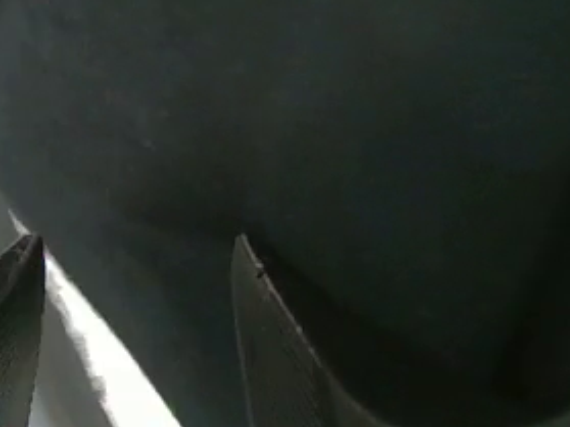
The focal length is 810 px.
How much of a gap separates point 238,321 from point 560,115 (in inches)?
2.76

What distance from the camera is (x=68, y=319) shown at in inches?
11.86

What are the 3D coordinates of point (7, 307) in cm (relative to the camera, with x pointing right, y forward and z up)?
(-3.8, 10.6, -1.3)

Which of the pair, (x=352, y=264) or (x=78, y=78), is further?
(x=78, y=78)

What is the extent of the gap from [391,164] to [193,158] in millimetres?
48

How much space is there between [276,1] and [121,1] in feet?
0.15

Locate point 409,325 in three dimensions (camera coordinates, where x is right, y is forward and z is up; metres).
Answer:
(0.018, 0.126, -0.016)

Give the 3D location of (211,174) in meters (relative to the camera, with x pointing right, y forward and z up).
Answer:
(-0.014, 0.152, 0.007)

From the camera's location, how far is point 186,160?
155mm

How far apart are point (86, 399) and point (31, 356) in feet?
0.65

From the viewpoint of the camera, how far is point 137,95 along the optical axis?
160 millimetres

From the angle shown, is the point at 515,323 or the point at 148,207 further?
the point at 148,207

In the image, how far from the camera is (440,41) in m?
0.10

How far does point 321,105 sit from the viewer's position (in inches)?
4.90

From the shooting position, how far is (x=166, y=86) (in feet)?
0.50

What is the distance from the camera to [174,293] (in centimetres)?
17.0

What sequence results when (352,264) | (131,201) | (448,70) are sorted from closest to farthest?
1. (448,70)
2. (352,264)
3. (131,201)

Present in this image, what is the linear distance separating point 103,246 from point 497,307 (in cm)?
9.9

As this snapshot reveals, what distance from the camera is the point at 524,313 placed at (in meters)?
0.11

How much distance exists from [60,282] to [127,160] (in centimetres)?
14.5

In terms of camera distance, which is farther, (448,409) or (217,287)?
(217,287)

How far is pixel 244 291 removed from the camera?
0.459ft

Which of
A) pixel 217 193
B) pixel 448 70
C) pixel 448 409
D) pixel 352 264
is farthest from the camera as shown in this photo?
pixel 217 193
